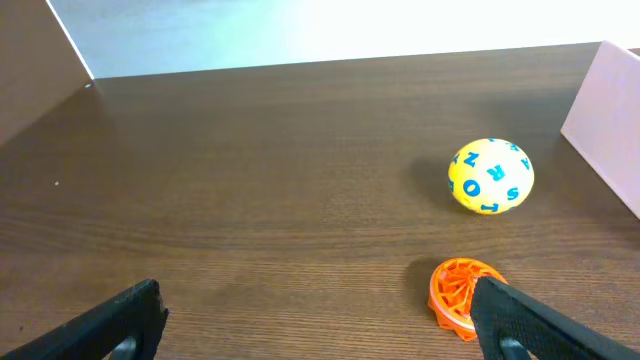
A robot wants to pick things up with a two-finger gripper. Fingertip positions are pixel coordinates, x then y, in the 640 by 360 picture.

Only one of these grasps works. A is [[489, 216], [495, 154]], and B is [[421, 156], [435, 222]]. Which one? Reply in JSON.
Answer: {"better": "A", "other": "misses"}

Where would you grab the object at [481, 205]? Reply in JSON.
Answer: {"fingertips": [[436, 175], [542, 183]]}

